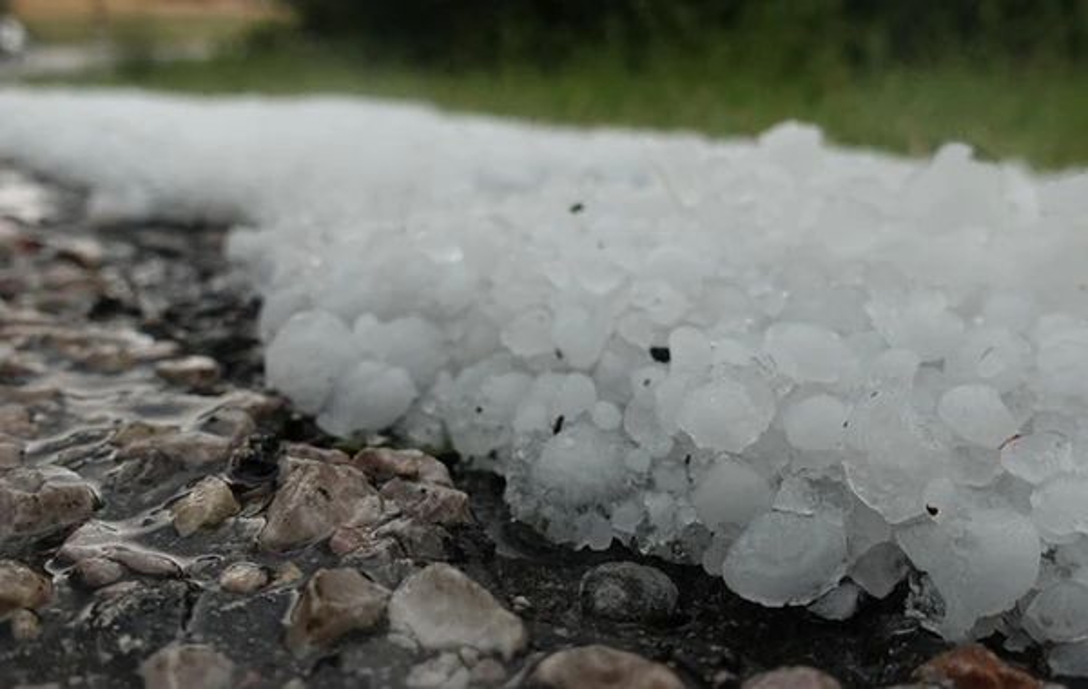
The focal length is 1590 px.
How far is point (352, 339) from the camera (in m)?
0.229
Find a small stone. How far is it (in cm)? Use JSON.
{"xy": [454, 613], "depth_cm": 16.8}
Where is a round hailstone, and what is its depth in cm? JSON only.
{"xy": [974, 562], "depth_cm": 17.1}
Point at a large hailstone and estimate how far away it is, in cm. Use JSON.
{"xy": [786, 559], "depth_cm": 17.7}
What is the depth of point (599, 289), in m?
0.219
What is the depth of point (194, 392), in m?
0.233
